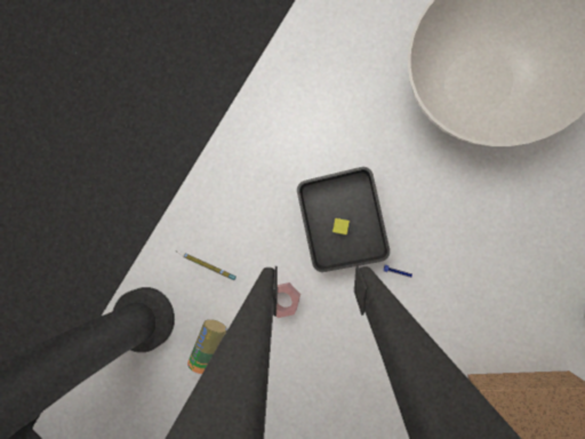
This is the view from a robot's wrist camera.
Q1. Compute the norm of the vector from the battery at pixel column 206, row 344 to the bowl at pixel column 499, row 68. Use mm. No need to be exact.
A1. 498 millimeters

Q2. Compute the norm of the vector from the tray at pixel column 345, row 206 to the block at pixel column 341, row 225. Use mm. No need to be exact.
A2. 31 millimeters

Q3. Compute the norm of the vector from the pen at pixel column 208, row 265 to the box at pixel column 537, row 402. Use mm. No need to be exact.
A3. 413 millimeters

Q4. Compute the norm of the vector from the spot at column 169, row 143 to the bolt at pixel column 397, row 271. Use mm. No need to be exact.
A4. 1110 millimeters

